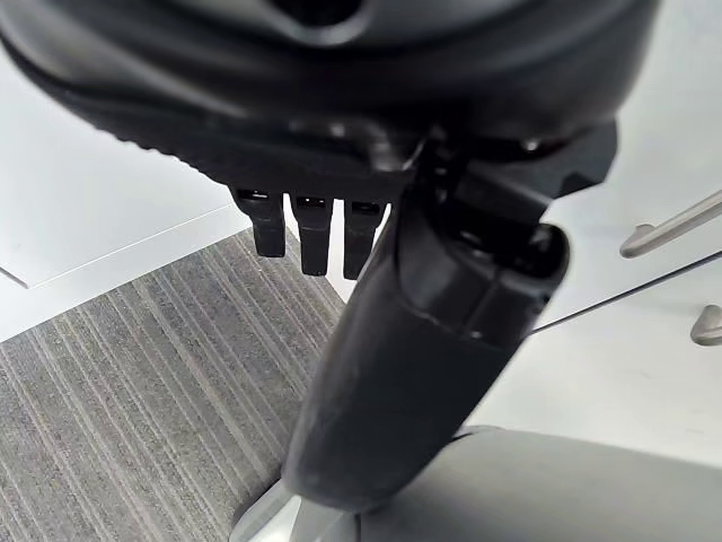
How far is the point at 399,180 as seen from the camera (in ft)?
0.21

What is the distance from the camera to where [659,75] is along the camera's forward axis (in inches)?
5.99

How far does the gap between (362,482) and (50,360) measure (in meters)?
0.72

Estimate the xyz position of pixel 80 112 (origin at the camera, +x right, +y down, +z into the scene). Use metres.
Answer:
(-0.047, -0.027, 0.055)

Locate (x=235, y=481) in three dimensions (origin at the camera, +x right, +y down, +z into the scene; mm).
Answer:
(-227, 321, 557)

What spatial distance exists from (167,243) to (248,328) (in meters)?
0.20

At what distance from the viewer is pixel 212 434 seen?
22.66 inches

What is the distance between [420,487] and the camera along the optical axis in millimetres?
81

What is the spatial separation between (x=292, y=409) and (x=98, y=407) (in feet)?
0.99

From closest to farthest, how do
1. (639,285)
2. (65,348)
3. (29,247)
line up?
(639,285), (29,247), (65,348)

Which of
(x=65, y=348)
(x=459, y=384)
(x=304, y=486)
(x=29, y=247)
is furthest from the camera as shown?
(x=65, y=348)

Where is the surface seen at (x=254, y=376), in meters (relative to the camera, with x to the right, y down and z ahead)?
(-0.221, 0.171, 0.626)

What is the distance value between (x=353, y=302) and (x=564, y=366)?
30.3 cm

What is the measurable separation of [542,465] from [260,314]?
64.7 centimetres

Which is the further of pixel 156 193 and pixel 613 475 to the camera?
pixel 156 193

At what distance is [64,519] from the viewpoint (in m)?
0.49

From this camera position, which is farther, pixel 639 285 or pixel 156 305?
pixel 156 305

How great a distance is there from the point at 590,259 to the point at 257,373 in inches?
22.35

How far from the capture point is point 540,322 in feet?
0.97

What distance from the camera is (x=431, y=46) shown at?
45 millimetres

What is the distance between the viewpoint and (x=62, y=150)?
1.186 feet

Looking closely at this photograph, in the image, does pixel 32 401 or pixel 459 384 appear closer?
pixel 459 384

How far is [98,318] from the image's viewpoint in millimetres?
602
